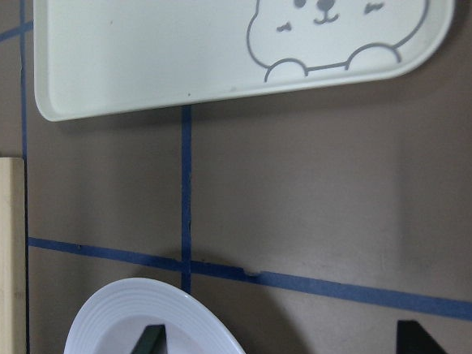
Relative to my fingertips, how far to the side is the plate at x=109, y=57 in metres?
0.14 metres left

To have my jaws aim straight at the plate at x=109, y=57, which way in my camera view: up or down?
up

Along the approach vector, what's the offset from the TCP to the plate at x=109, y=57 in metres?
approximately 0.19 metres

